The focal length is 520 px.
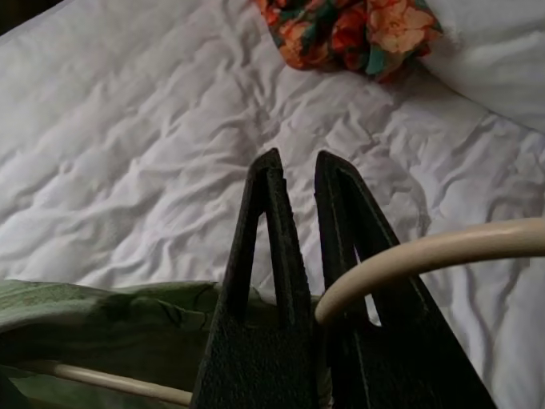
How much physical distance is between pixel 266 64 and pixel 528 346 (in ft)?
1.763

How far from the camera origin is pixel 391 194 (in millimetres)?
700

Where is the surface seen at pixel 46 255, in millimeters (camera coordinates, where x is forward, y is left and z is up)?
(589, 262, -59)

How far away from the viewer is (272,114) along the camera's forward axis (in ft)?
2.492

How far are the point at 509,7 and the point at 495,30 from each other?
0.111ft

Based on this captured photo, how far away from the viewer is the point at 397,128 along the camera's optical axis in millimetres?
771

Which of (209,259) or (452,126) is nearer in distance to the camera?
(209,259)

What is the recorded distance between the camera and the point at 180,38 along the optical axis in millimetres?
820

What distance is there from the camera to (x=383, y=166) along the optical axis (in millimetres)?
724

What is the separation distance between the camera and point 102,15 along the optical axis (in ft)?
2.722

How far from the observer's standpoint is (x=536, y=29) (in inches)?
28.06

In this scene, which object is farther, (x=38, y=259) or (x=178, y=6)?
(x=178, y=6)

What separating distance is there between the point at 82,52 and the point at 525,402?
749 mm

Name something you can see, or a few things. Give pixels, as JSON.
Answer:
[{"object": "hook", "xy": [516, 237]}]

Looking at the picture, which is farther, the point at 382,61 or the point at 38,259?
the point at 382,61

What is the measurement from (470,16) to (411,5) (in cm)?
8.7

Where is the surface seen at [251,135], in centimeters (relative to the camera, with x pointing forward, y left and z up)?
(73.0, 3.0, 9.9)

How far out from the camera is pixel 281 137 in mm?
740
